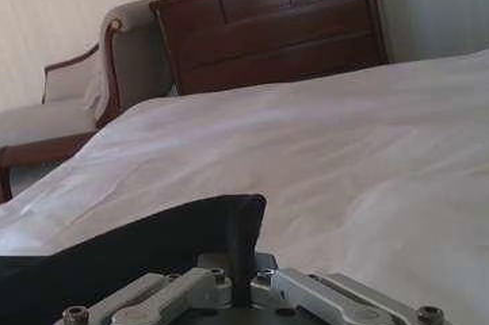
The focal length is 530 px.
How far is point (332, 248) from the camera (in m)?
0.50
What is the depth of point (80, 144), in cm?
152.0
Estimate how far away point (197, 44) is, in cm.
286.7
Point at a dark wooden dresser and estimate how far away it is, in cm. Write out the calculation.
Position in the image: (297, 18)
Edges: (166, 43), (376, 1)
Span in the image = sqrt((376 - 166)**2 + (43 - 1)**2) = 214 px
Real span ~ 111.2 cm
Depth = focal length * real span / span in the image = 530 * 111.2 / 214 = 275.4 cm
